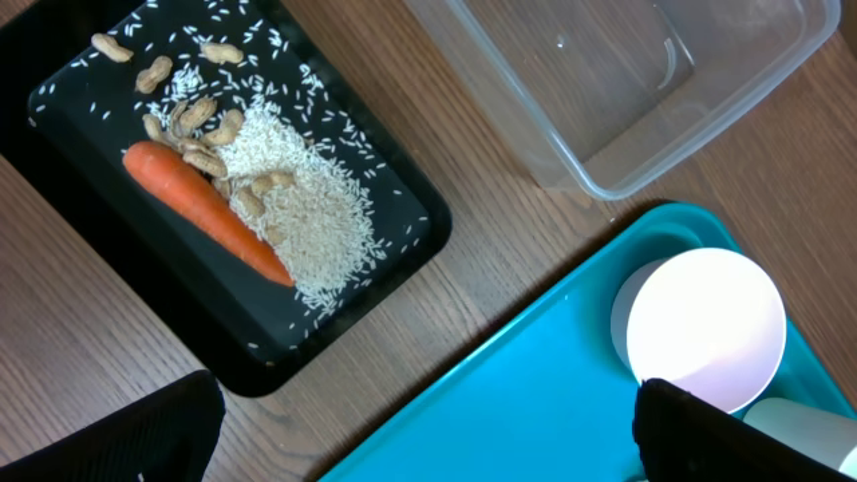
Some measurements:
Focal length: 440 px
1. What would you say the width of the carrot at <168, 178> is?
0.024 metres
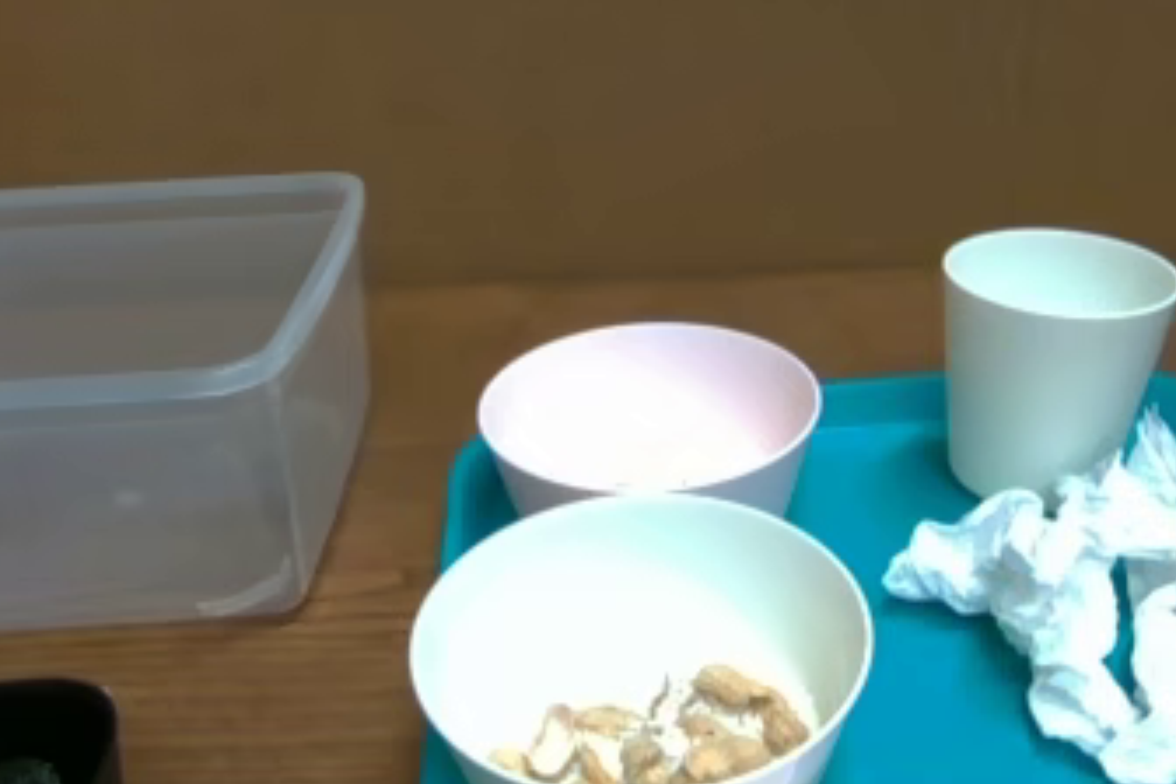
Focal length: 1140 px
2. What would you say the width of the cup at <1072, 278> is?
0.065 metres
